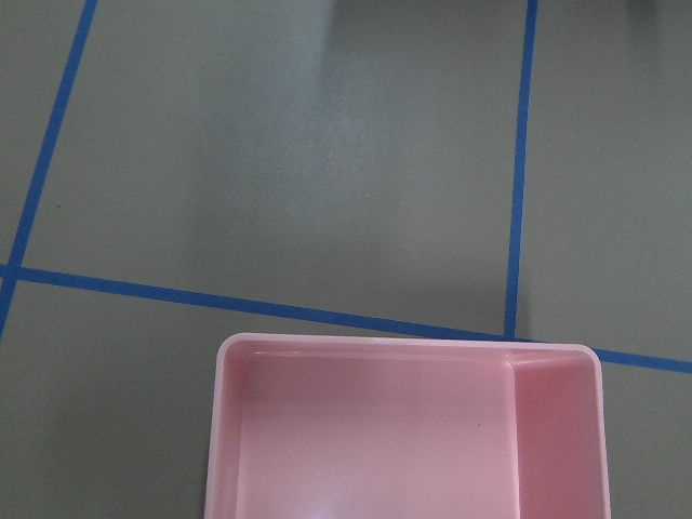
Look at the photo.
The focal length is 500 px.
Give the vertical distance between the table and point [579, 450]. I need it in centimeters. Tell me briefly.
Its height is 7.7cm.
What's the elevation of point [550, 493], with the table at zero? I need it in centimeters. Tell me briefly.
It's 3.8cm up.
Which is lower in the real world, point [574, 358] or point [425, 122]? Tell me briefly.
Point [425, 122] is lower.
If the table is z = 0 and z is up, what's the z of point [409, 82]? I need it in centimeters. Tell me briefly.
Its height is 0.0cm.
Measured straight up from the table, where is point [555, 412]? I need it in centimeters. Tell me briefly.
Its height is 5.1cm.
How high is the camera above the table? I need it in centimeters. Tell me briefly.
It's 41.1cm up.
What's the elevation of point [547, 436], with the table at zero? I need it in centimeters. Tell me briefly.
It's 3.8cm up.
